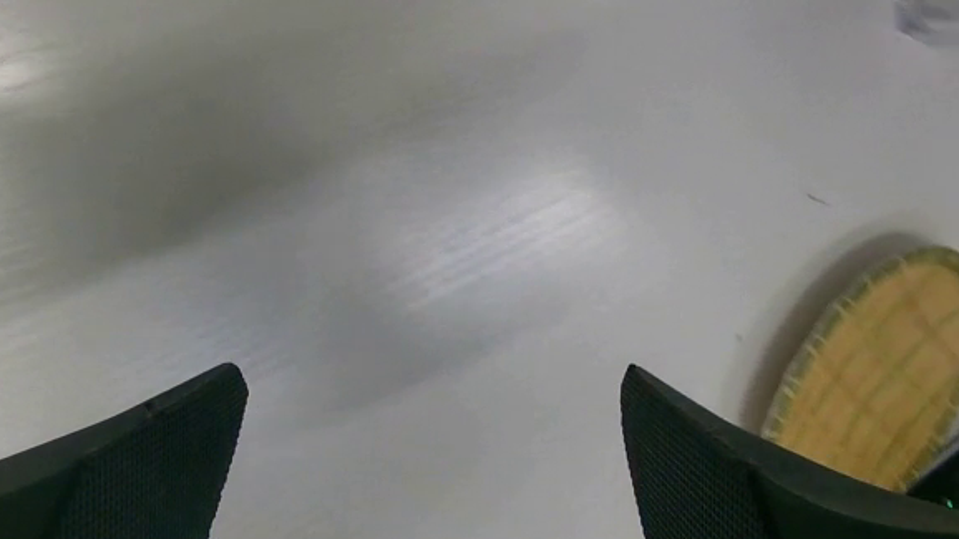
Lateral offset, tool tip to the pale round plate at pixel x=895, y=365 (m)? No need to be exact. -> right by 0.25 m
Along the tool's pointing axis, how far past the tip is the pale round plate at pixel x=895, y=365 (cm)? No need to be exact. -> around 12 cm
